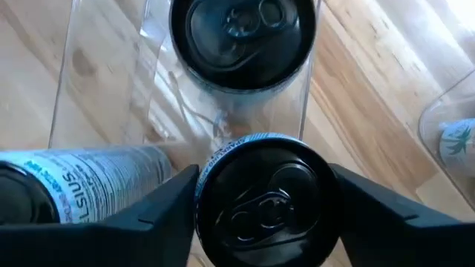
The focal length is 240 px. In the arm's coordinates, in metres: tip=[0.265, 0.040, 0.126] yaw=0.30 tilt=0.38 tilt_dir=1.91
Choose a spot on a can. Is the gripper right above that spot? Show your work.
Can: at (269, 199)
Where the gripper would land: (265, 174)
Error right in the picture ≈ -0.001 m
Error up in the picture ≈ -0.005 m
Picture right, in the arm's axes = (cos(yaw), sin(yaw)) = (cos(0.30), sin(0.30)) = (0.955, 0.296)
Picture up, in the arm's axes = (-sin(yaw), cos(yaw)) = (-0.296, 0.955)
Move = error right * picture right + error up * picture up = -0.001 * (0.955, 0.296) + (-0.005) * (-0.296, 0.955) = (0.001, -0.005) m
Goal = tip + move = (0.265, 0.040) + (0.001, -0.005) = (0.266, 0.035) m
Length of the move = sqrt(0.001^2 + (-0.005)^2) = 0.005 m
Lined up (within 0.02 m)? 0.005 < 0.02, so yes
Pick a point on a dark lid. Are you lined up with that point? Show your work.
Dark lid: at (27, 208)
Where the gripper would land: (265, 174)
Error right in the picture ≈ -0.086 m
Error up in the picture ≈ -0.009 m
Picture right, in the arm's axes = (cos(yaw), sin(yaw)) = (cos(0.30), sin(0.30)) = (0.955, 0.296)
Picture up, in the arm's axes = (-sin(yaw), cos(yaw)) = (-0.296, 0.955)
Move = error right * picture right + error up * picture up = -0.086 * (0.955, 0.296) + (-0.009) * (-0.296, 0.955) = (-0.079, -0.034) m
Goal = tip + move = (0.265, 0.040) + (-0.079, -0.034) = (0.186, 0.006) m
Length of the move = sqrt((-0.079)^2 + (-0.034)^2) = 0.086 m
Lined up (within 0.02 m)? 0.086 >= 0.02, so no
